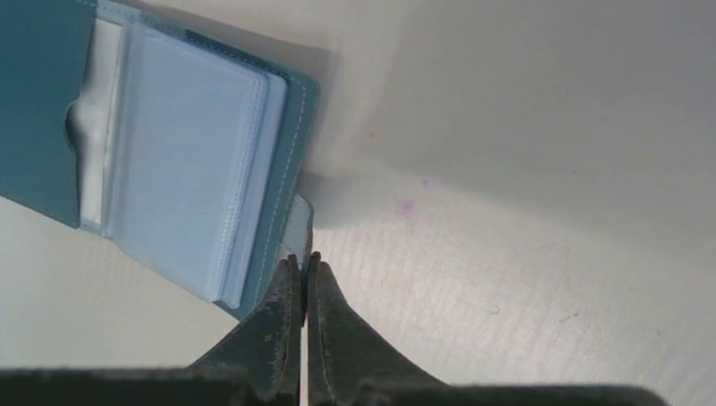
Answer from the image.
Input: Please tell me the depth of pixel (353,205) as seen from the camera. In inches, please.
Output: about 7.3 inches
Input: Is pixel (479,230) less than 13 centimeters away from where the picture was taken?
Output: no
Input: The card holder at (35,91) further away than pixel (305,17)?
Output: yes
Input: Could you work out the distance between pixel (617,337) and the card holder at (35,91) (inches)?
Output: about 9.2 inches
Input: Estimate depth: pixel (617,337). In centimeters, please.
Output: about 16.9 centimeters
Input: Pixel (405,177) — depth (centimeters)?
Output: about 17.7 centimeters
